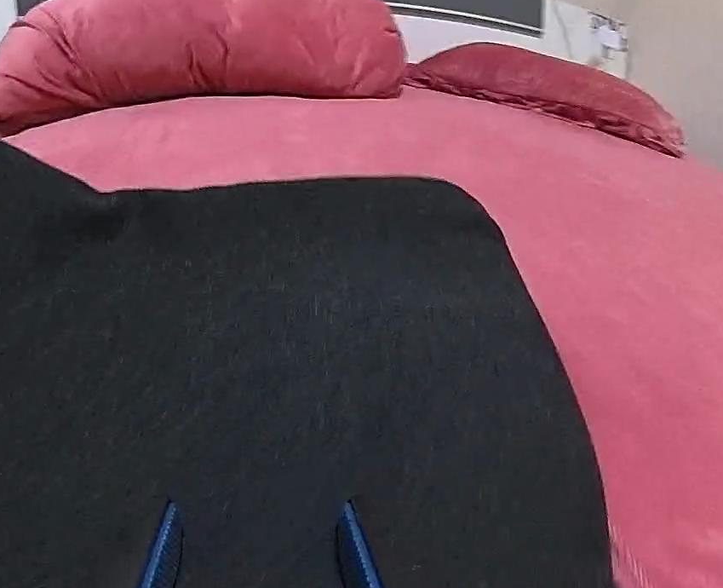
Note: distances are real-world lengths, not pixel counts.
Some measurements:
Q: What's the as-the-crow-flies distance from point column 496, row 363 to point column 67, row 33? A rough figure will do.
A: approx 37 inches
Q: Which is farther from the spot the photo was taken from, point column 614, row 42 or point column 111, row 404?
A: Point column 614, row 42 lies farther out.
Q: Straight-line distance, point column 111, row 404 to point column 346, row 279? A rough figure will do.
A: ~4 inches
